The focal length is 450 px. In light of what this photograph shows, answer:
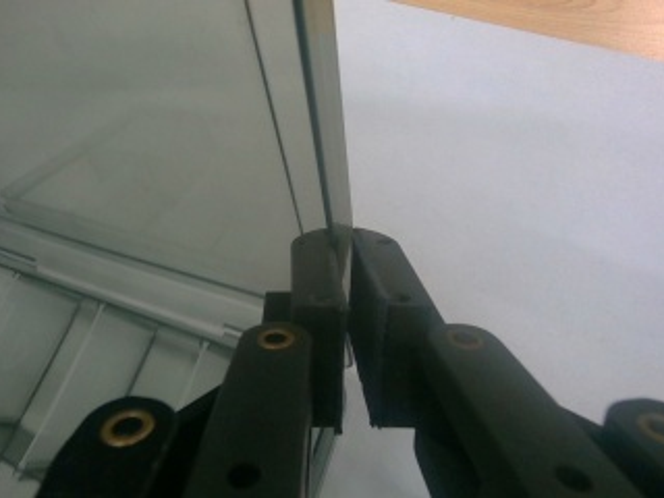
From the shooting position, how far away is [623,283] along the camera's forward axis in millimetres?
183

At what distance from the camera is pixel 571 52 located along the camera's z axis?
232mm

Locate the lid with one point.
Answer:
[333,125]

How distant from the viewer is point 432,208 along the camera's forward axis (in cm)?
21.0

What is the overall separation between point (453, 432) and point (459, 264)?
0.144 m

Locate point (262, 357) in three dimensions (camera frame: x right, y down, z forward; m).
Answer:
(-0.010, 0.016, 0.066)

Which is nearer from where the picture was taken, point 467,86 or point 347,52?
point 467,86

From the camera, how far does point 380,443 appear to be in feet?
0.570

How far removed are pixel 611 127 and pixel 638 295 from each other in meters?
0.079

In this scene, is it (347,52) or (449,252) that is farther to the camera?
(347,52)

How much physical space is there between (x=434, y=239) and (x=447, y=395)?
146 millimetres

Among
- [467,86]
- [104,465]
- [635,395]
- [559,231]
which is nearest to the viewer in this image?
[104,465]

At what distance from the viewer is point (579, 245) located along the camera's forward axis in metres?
0.192

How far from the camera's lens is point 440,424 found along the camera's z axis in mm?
64

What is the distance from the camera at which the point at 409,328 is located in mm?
76

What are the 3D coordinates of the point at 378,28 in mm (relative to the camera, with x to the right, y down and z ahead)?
(27, -128, 263)

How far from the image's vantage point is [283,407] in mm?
57

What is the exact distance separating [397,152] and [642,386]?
13.7 cm
